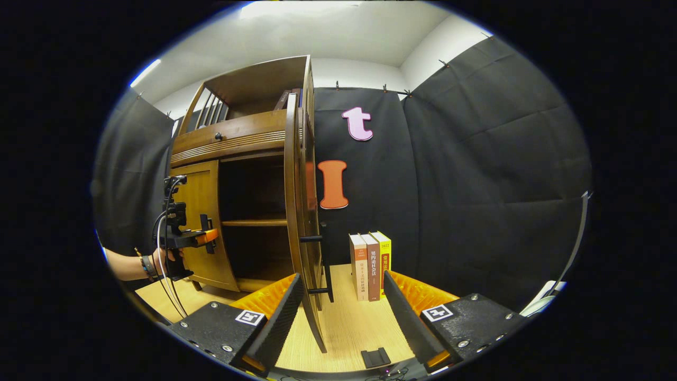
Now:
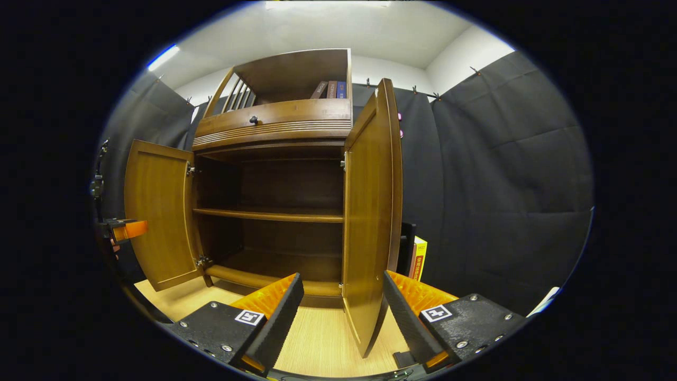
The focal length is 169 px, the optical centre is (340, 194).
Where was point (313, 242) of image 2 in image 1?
[289, 245]
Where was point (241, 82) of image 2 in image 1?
[213, 96]
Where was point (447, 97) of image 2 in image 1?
[417, 93]
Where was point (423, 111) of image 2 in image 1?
[393, 110]
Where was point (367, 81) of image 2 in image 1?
[336, 84]
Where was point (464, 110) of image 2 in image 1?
[433, 105]
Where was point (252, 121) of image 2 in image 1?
[217, 138]
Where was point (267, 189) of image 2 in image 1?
[242, 197]
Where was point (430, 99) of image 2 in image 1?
[401, 97]
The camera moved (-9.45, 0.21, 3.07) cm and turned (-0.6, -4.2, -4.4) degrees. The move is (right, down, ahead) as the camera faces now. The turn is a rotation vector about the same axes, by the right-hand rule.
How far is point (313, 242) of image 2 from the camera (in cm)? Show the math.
In image 1: (289, 245)
Lens distortion: too large to triangulate
Depth: about 80.4 cm
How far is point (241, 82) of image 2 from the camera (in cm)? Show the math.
In image 1: (213, 96)
Lens distortion: too large to triangulate
Depth: about 66.3 cm
